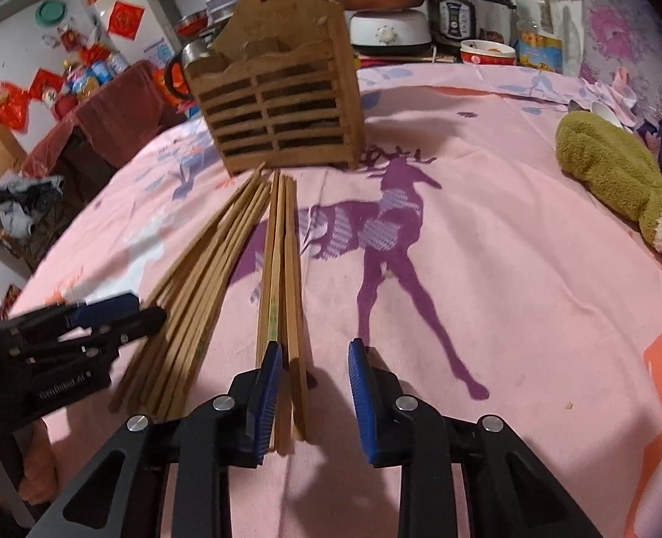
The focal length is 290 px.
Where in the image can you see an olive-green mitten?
(609,168)

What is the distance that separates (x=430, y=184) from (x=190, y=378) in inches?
8.19

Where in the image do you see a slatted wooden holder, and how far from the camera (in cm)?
(278, 103), 21.5 cm

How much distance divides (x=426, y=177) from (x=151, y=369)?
0.23 meters

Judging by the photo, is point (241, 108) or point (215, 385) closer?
point (215, 385)

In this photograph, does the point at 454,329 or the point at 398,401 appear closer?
the point at 398,401

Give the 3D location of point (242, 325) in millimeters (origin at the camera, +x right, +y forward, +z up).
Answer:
(-51, 156, -32)

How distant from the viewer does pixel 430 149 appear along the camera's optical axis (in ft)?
0.77

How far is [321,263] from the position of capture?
172 mm

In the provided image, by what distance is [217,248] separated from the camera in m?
0.20

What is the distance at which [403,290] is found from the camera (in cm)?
14.8

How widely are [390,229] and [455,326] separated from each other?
0.252ft

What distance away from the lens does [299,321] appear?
0.483 feet

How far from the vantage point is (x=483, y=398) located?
10.4 cm

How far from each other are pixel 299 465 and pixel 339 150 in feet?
0.76

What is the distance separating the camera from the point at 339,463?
101 millimetres

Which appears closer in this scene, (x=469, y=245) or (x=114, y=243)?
(x=469, y=245)

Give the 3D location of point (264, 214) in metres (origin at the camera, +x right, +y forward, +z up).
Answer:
(-0.053, 0.222, 0.044)

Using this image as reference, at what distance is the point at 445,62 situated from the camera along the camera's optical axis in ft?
1.81
